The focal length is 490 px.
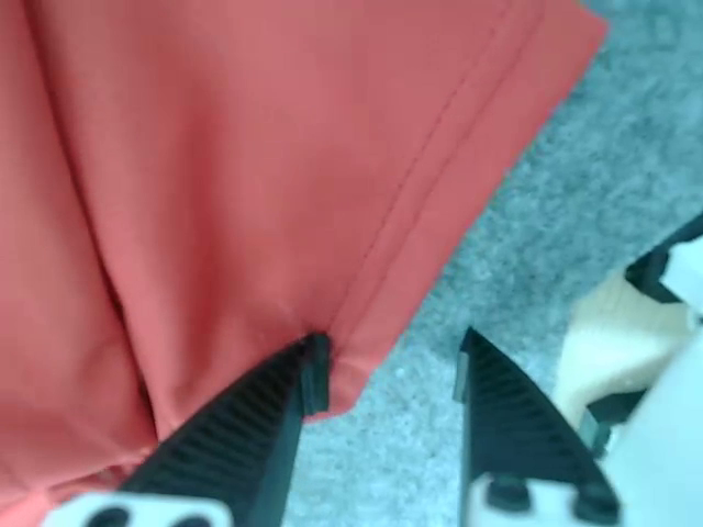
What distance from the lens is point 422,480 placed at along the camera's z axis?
0.517 ft

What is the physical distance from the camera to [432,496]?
0.16 m

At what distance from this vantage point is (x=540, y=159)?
11.3cm

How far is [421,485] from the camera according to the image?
15.9 centimetres

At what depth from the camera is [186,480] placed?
84 mm

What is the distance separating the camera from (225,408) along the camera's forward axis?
3.99 inches

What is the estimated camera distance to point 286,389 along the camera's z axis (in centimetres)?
11.0

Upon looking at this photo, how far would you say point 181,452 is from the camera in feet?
0.29

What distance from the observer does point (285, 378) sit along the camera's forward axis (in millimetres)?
113
